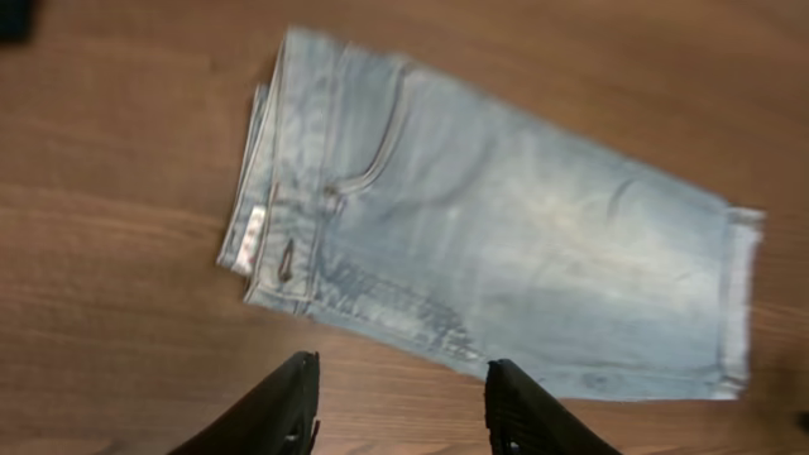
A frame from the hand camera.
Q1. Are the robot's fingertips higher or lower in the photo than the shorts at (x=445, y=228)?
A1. lower

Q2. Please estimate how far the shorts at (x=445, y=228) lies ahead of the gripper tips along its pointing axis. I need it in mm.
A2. 258 mm

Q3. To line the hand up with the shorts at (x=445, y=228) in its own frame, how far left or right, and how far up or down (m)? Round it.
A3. right: 0.04 m / down: 0.09 m

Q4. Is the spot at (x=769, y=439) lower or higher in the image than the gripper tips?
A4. lower

